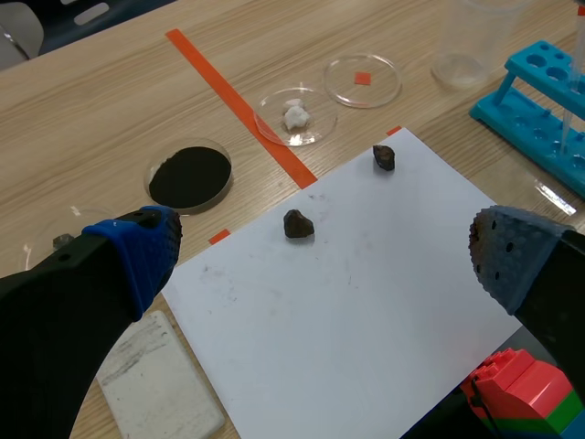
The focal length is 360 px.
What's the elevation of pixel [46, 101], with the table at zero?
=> Its height is 0 millimeters.
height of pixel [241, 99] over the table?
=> Its height is 0 millimeters.
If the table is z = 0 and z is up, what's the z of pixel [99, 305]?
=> It's 220 millimeters up.
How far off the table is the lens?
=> It's 298 millimeters up.
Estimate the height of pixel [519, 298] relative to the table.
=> It's 209 millimeters up.
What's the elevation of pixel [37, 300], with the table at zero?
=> It's 237 millimeters up.
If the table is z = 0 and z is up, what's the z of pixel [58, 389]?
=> Its height is 224 millimeters.
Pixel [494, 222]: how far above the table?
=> Its height is 211 millimeters.
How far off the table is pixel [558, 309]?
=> It's 217 millimeters up.
